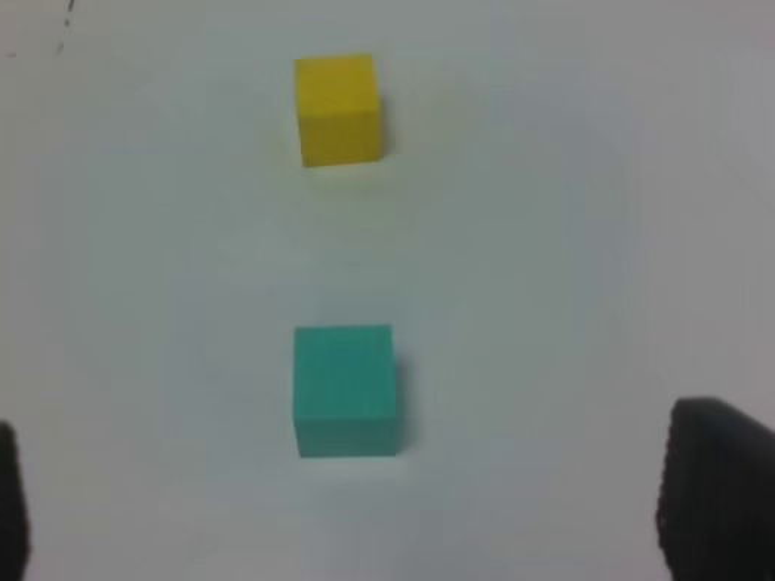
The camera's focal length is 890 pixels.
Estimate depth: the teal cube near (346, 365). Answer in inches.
13.0 in
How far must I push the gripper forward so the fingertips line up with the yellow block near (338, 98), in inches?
11.9 in
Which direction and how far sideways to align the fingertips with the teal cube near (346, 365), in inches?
right 0.5 in
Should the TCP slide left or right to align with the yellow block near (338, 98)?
right
